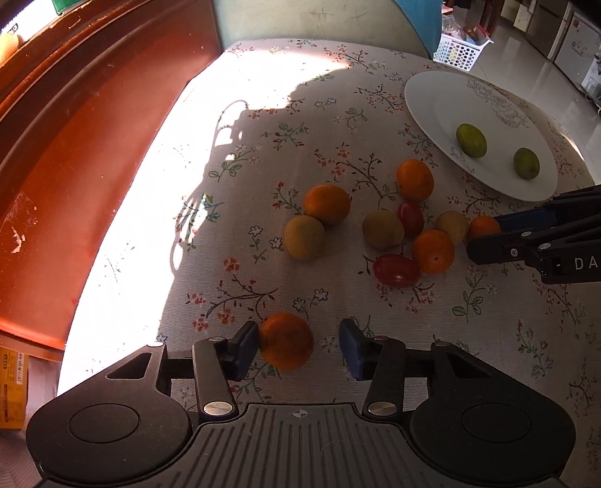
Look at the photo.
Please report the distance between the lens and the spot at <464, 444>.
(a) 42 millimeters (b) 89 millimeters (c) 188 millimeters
a
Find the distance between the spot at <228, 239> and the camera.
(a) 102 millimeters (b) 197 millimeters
b
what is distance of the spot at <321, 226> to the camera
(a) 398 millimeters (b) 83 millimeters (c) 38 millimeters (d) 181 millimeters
d
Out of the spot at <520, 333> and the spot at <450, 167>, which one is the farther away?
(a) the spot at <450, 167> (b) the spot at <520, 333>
a
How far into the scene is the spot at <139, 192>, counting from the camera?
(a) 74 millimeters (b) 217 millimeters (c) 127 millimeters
b
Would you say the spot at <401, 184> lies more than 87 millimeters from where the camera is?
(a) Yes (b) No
a
